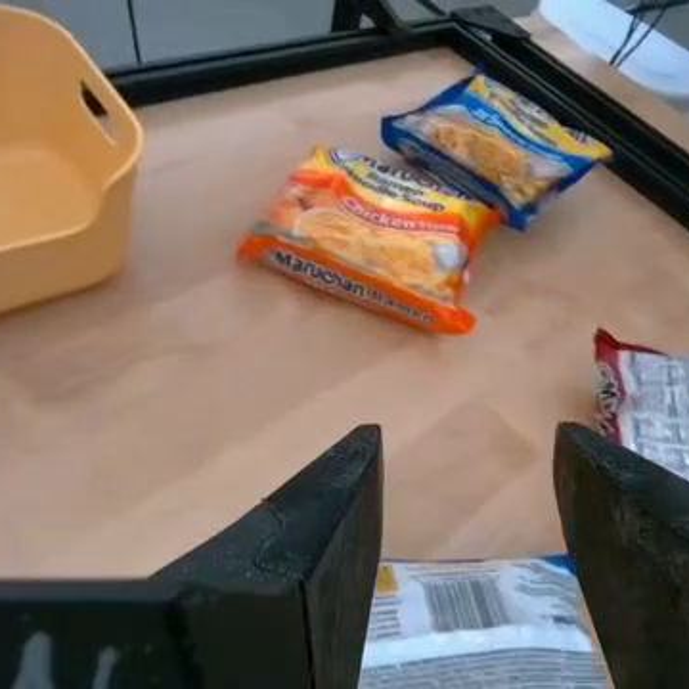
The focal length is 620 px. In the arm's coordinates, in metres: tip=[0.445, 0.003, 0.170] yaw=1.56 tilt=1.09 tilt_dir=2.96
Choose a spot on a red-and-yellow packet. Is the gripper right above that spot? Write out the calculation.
Red-and-yellow packet: at (366, 230)
Where the gripper would land: (303, 687)
Gap right in the picture: about 0.005 m
Gap up in the picture: about 0.227 m
Picture right, in the arm's axes = (cos(yaw), sin(yaw)) = (cos(1.56), sin(1.56)) = (0.011, 1.000)
Picture up, in the arm's axes = (-sin(yaw), cos(yaw)) = (-1.000, 0.011)
Move = gap right * picture right + gap up * picture up = 0.005 * (0.011, 1.000) + 0.227 * (-1.000, 0.011) = (-0.227, 0.007) m
New position = tip + move = (0.445, 0.003) + (-0.227, 0.007) = (0.218, 0.010) m
Distance to move = sqrt((-0.227)^2 + 0.007^2) = 0.227 m
Lined up (within 0.02 m)? 0.227 >= 0.02, so no
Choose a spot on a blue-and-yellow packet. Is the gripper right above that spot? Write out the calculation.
Blue-and-yellow packet: at (481, 136)
Where the gripper would land: (303, 687)
Gap right in the picture: about 0.073 m
Gap up in the picture: about 0.327 m
Picture right, in the arm's axes = (cos(yaw), sin(yaw)) = (cos(1.56), sin(1.56)) = (0.011, 1.000)
Picture up, in the arm's axes = (-sin(yaw), cos(yaw)) = (-1.000, 0.011)
Move = gap right * picture right + gap up * picture up = 0.073 * (0.011, 1.000) + 0.327 * (-1.000, 0.011) = (-0.326, 0.077) m
New position = tip + move = (0.445, 0.003) + (-0.326, 0.077) = (0.119, 0.080) m
Distance to move = sqrt((-0.326)^2 + 0.077^2) = 0.335 m
Lined up (within 0.02 m)? 0.335 >= 0.02, so no
